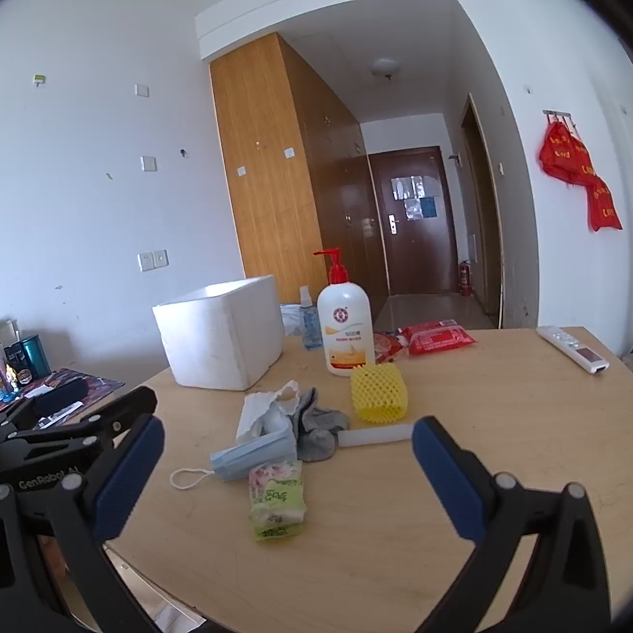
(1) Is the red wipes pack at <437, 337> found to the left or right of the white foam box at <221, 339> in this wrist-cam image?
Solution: Right.
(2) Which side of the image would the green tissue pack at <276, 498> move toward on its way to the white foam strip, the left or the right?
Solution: Right.
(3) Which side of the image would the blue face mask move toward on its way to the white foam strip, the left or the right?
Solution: Right.
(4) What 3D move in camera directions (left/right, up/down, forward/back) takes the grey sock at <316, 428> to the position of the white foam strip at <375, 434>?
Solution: Right by 65 millimetres, down by 8 millimetres and back by 5 millimetres.
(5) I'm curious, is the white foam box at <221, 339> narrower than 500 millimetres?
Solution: Yes.
